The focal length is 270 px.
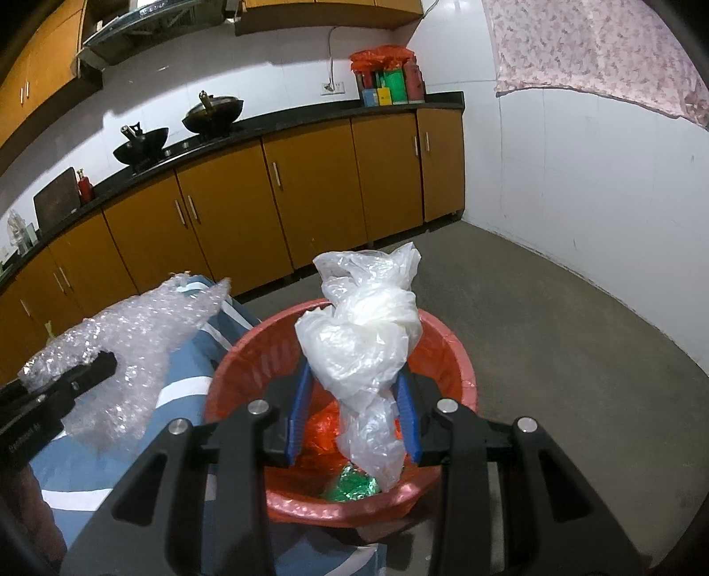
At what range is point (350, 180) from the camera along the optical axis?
1212 mm

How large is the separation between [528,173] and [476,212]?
488 mm

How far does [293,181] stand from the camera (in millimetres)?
1097

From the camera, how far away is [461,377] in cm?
23.4

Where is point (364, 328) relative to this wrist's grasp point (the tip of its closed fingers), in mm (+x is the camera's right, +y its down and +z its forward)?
(3, -21, -27)

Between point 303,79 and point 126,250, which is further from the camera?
point 303,79

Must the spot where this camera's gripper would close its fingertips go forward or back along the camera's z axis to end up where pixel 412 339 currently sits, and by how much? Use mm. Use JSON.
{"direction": "back", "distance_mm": 20}

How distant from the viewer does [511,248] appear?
4.364 feet

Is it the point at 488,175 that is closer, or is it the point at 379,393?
the point at 379,393

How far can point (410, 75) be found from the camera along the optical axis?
1.306 metres

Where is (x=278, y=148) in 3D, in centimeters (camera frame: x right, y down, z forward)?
(-31.2, -58.5, 99.4)

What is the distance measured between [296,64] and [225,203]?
42.20 inches

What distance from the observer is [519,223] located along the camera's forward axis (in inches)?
50.53

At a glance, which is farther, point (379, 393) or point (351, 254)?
point (351, 254)

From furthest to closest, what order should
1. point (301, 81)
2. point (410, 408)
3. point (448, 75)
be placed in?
point (301, 81) → point (448, 75) → point (410, 408)

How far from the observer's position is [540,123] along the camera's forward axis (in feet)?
2.908

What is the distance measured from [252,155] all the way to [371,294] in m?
1.089

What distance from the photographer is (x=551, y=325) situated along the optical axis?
84.0cm

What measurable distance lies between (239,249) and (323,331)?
115.3 cm

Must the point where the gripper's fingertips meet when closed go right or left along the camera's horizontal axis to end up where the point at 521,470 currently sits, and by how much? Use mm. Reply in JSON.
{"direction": "right", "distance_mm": 42}

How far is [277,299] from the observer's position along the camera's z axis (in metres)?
1.263

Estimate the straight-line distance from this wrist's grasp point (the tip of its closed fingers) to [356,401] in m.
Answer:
0.039

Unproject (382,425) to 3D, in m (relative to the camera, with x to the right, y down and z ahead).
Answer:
(0.011, 0.050, 0.091)

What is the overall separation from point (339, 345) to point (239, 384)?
0.245m

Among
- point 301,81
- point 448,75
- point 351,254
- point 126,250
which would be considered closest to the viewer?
point 351,254

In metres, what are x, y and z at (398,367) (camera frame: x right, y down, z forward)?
(0.016, 0.028, 0.096)

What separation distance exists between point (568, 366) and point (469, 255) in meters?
0.791
